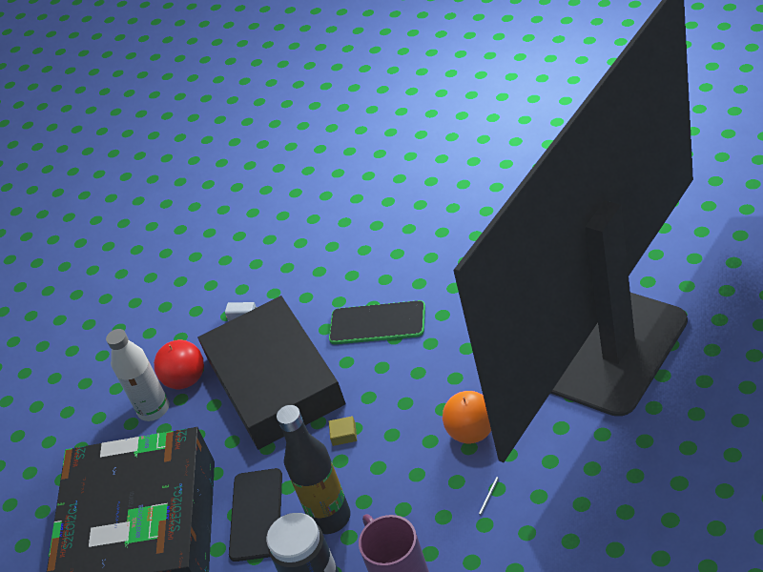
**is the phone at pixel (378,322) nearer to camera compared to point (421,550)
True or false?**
False

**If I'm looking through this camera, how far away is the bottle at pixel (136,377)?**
Approximately 6.5 feet

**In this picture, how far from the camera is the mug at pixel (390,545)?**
Approximately 5.8 feet

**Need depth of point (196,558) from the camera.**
Approximately 5.8 feet

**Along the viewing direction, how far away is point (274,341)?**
Approximately 6.7 feet

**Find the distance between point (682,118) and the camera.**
Approximately 6.3 feet

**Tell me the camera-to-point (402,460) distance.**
Approximately 6.2 feet

